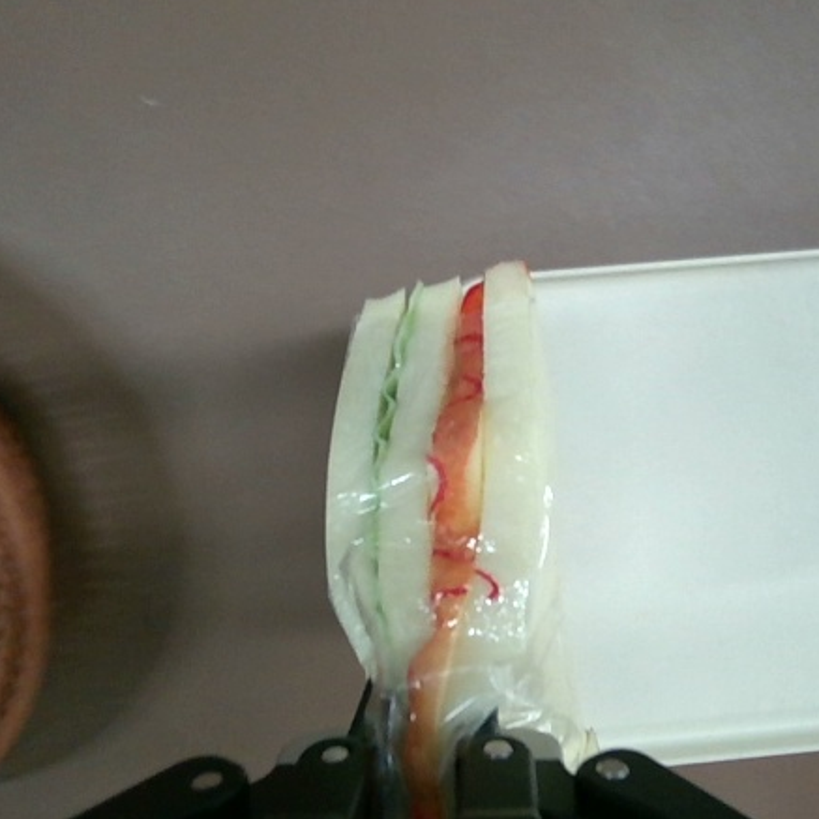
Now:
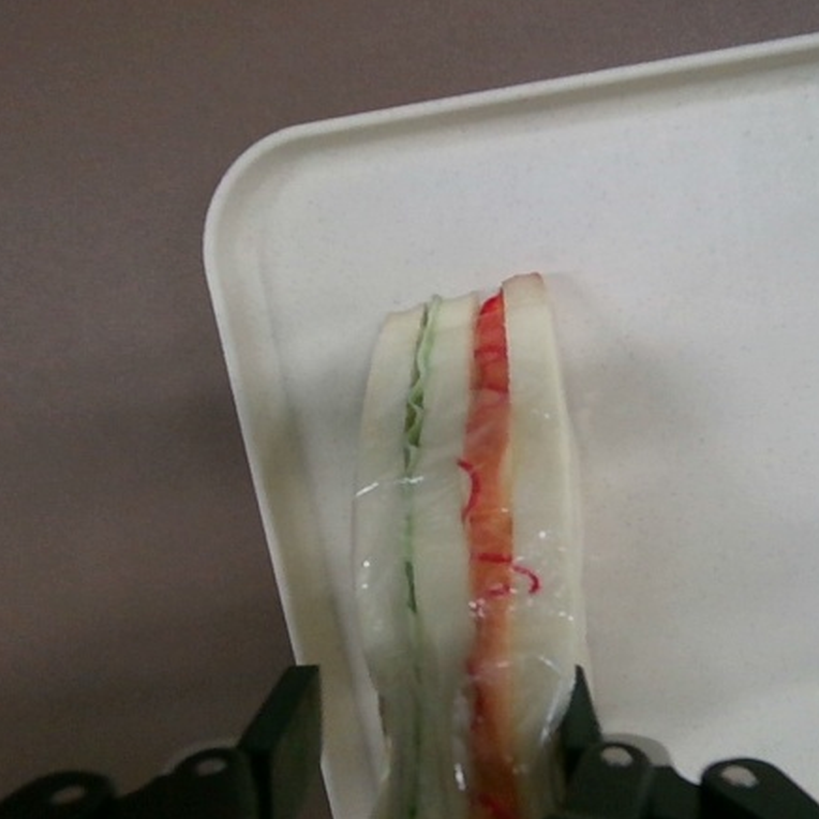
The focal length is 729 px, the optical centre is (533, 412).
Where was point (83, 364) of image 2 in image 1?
[328, 398]
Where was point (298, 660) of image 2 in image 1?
hidden
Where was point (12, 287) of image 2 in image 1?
[286, 348]
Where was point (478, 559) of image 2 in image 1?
moved
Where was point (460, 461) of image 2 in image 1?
moved
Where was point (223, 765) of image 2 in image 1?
on the gripper
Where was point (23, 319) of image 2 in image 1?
[291, 368]
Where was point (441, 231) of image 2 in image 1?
[565, 334]
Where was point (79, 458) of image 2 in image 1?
[317, 456]
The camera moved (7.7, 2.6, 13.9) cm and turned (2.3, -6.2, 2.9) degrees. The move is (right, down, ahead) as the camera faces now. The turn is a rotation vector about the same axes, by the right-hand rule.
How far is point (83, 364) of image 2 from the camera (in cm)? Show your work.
In image 1: (328, 398)
Lens distortion: small
With the camera's turn undone = (328, 398) rotated by (-2.3, 6.2, -2.9) degrees = (411, 435)
Parallax in x = 411 − 83 = 328 px
Pixels from centre = 411 − 533 = -122 px
Depth = (focal length × move right − pixels from centre × move ahead) / parallax = (729 × 7.7 − (-122) × 13.9) / 328 = (5613.3 − (-1695.8)) / 328 = 7309.1 / 328 = 22.3 cm
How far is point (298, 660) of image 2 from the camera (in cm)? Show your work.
In image 1: hidden, so can't triangulate
Depth ≈ 22.5 cm
